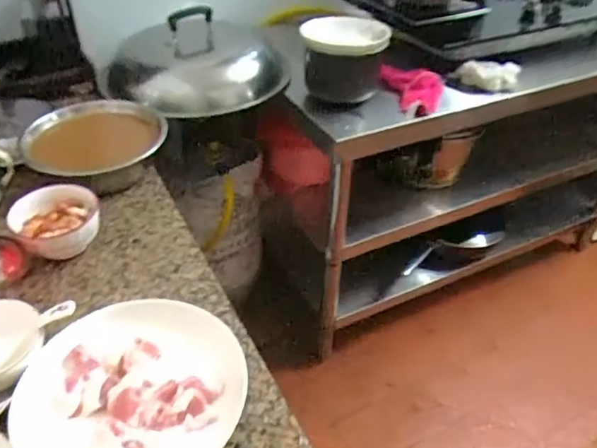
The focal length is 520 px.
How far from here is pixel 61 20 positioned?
1.007 metres

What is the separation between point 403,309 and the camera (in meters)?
1.533

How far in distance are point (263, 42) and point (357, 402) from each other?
97.2 centimetres

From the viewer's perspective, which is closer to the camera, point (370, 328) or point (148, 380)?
point (148, 380)

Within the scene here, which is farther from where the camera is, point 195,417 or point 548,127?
point 548,127

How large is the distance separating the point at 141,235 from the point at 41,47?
546 millimetres

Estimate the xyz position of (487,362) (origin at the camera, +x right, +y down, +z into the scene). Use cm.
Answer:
(57.0, 41.9, 157.8)

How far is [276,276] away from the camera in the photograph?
1445 mm

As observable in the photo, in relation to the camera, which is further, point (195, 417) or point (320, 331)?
point (320, 331)

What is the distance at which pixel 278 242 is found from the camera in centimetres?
141.3

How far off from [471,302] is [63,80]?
1289mm

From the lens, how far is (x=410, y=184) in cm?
129.6

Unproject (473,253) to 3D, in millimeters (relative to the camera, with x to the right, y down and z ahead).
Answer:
(522, 88, 1568)

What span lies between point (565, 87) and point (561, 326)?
2.740 ft

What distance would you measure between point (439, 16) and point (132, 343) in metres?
1.034

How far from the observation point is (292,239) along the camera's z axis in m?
1.409

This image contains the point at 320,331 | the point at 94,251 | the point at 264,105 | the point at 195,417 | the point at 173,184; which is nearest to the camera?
the point at 195,417

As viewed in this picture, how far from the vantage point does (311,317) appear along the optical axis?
146.2 cm

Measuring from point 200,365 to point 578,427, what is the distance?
4.009 feet

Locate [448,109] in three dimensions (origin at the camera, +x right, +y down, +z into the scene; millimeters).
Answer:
(313, -239, 1089)

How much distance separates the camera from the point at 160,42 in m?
1.126

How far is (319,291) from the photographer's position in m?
1.445

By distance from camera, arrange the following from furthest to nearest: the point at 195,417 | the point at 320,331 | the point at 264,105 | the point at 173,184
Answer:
the point at 320,331 > the point at 173,184 > the point at 264,105 > the point at 195,417
